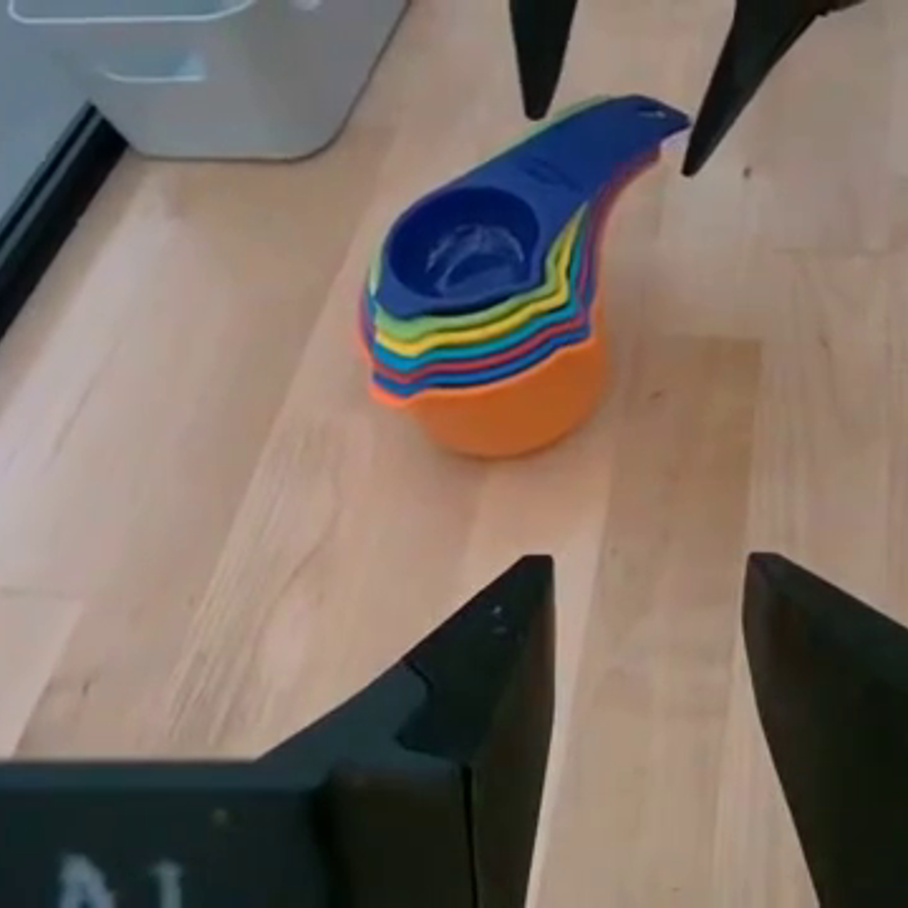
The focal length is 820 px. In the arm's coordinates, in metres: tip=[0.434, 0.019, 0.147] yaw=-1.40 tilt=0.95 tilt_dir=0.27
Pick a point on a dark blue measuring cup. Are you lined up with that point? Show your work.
Dark blue measuring cup: pixel (472, 238)
Spot straight below the gripper: (687, 822)
Gap right in the picture: about -0.057 m
Gap up in the picture: about 0.172 m
Picture right, in the arm's axes = (cos(yaw), sin(yaw)) = (cos(-1.40), sin(-1.40)) = (0.170, -0.985)
Picture up, in the arm's axes = (-sin(yaw), cos(yaw)) = (0.985, 0.170)
Move = gap right * picture right + gap up * picture up = -0.057 * (0.170, -0.985) + 0.172 * (0.985, 0.170) = (0.160, 0.085) m
Target = tip + move = (0.434, 0.019) + (0.160, 0.085) = (0.594, 0.104) m
Distance to move = sqrt(0.160^2 + 0.085^2) = 0.181 m
Lined up (within 0.02 m)? 0.181 >= 0.02, so no
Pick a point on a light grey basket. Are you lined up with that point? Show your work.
Light grey basket: pixel (220, 76)
Spot straight below the gripper: (687, 822)
Gap right in the picture: about -0.187 m
Gap up in the picture: about 0.307 m
Picture right, in the arm's axes = (cos(yaw), sin(yaw)) = (cos(-1.40), sin(-1.40)) = (0.170, -0.985)
Picture up, in the arm's axes = (-sin(yaw), cos(yaw)) = (0.985, 0.170)
Move = gap right * picture right + gap up * picture up = -0.187 * (0.170, -0.985) + 0.307 * (0.985, 0.170) = (0.271, 0.236) m
Target = tip + move = (0.434, 0.019) + (0.271, 0.236) = (0.705, 0.255) m
Distance to move = sqrt(0.271^2 + 0.236^2) = 0.359 m
Lined up (within 0.02 m)? 0.359 >= 0.02, so no
